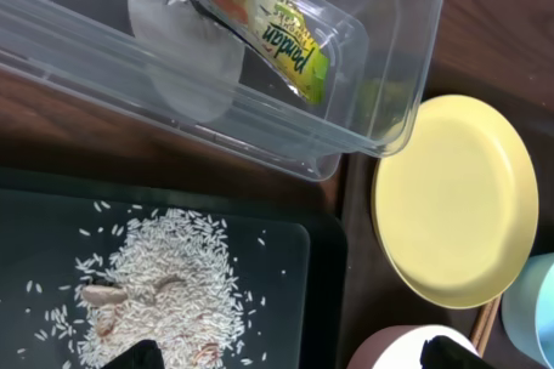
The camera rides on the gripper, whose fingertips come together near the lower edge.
The along-axis distance from the fingertips to the plate at (454, 187) works out to 0.268m.
Projected onto the approach axis, the distance from the fingertips to the black tray at (1, 217) comes to 0.139m.
Centering the tool tip on the plate at (454, 187) calls for a sideways translation of 0.152m right.
